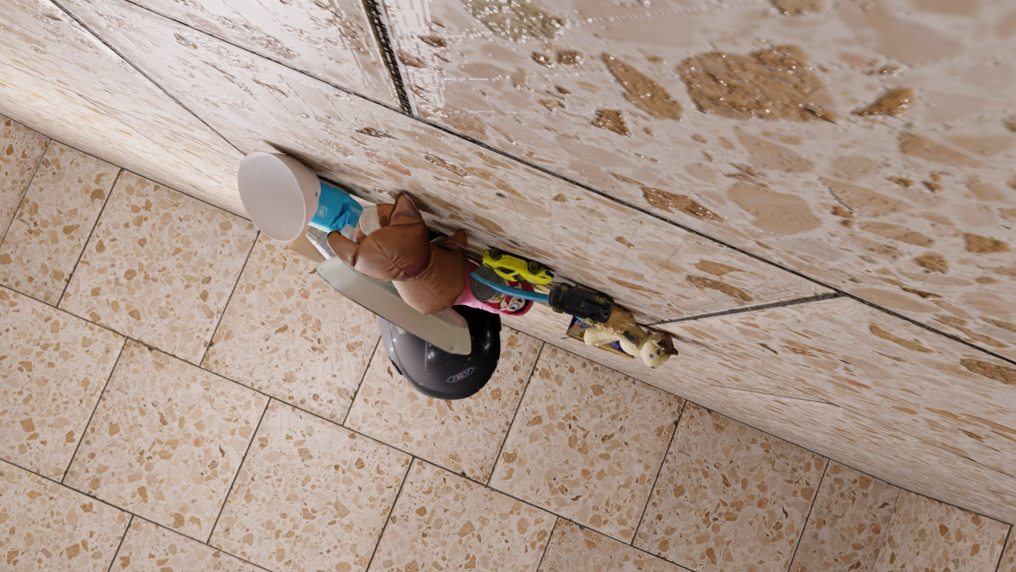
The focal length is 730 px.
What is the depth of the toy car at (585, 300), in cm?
100.7
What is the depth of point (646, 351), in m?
1.148
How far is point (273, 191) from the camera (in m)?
0.903
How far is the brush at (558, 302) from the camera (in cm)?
108.7
